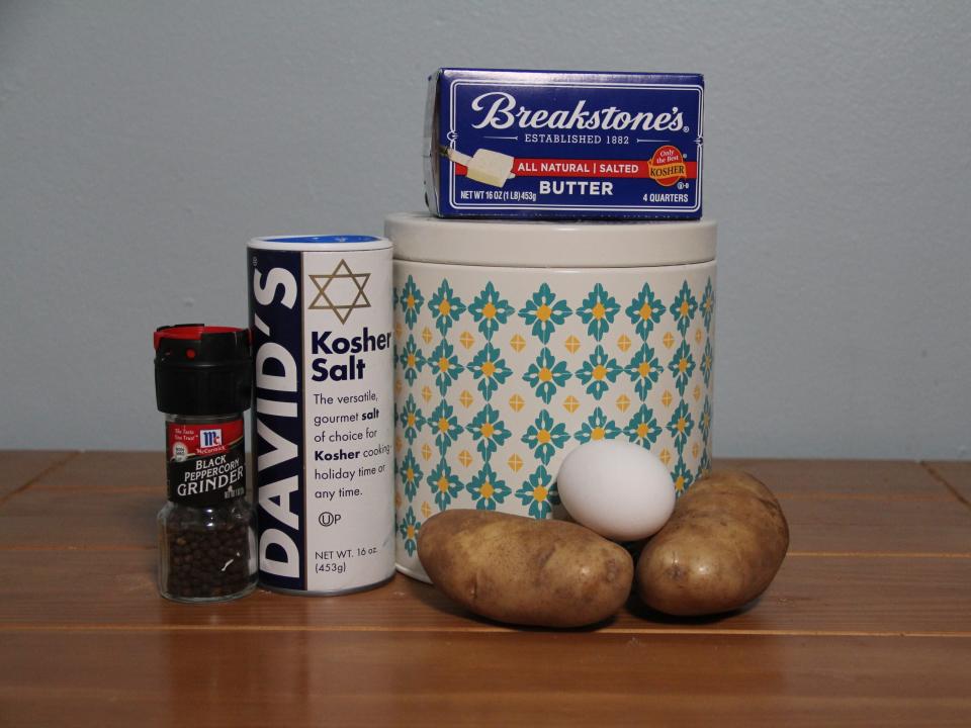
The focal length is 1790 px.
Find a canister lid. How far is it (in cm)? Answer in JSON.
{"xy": [548, 243], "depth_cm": 81.8}
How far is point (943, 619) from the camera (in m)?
0.808
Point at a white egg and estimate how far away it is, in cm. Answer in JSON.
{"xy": [616, 489], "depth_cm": 79.0}
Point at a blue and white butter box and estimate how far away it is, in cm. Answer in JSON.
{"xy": [564, 145], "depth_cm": 82.8}
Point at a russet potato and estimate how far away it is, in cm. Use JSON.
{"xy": [525, 568], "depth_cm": 77.7}
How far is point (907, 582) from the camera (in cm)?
85.7
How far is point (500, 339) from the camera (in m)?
0.826
